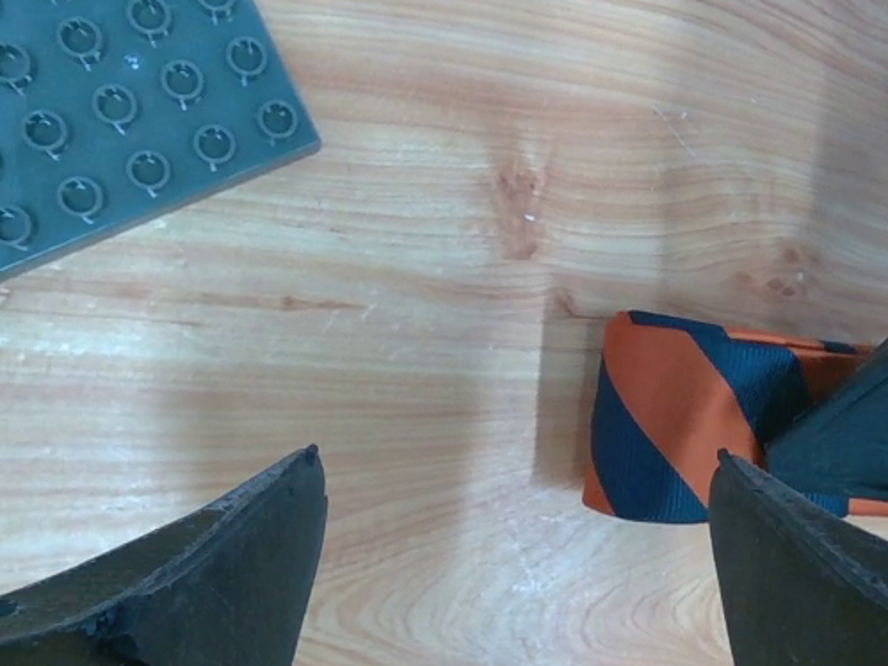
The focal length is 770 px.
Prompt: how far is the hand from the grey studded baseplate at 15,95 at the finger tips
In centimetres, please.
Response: The gap is 14.1 centimetres.

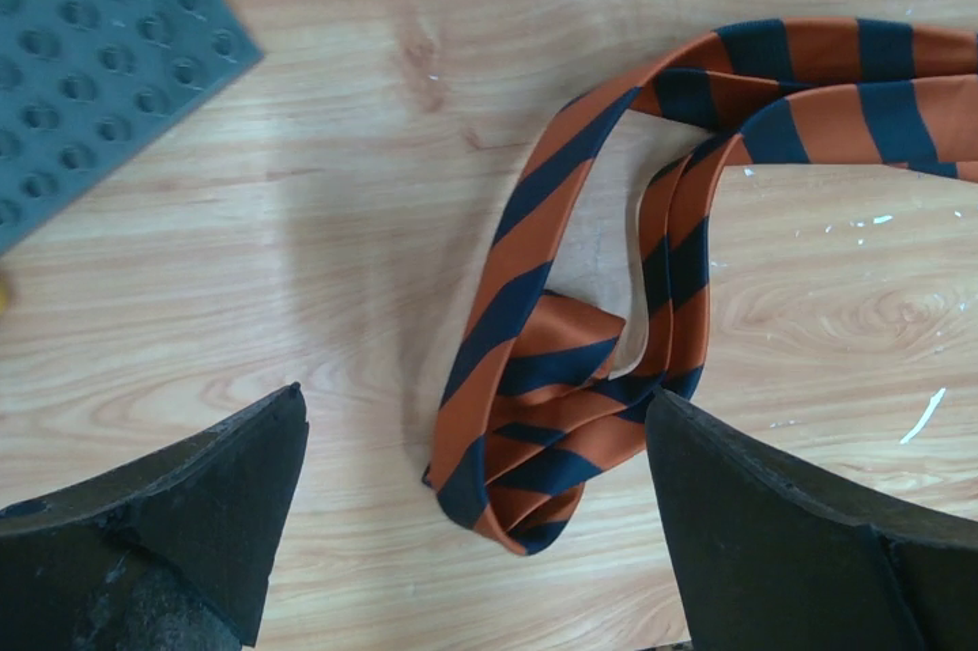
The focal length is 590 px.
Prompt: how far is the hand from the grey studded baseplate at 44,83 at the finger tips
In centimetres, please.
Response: The gap is 17.7 centimetres.

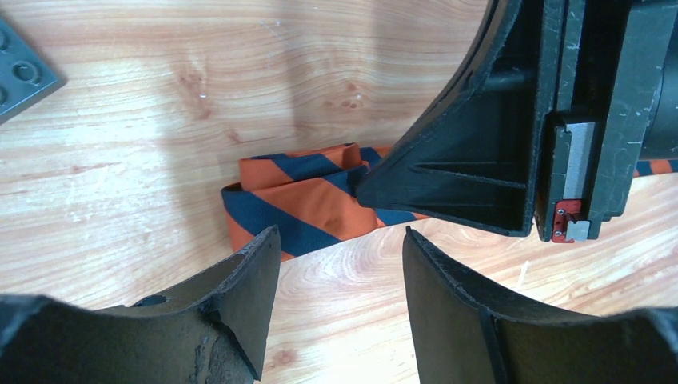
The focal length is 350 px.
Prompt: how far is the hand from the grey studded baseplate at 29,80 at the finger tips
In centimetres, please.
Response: The gap is 14.9 centimetres.

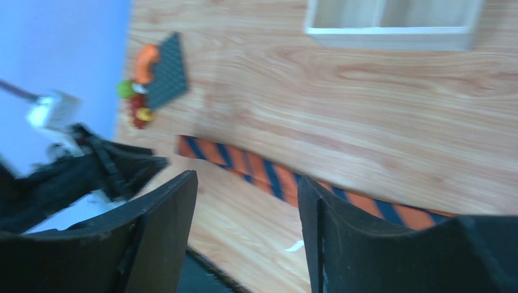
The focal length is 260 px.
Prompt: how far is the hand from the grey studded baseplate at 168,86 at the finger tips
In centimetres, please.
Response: The gap is 44.6 centimetres.

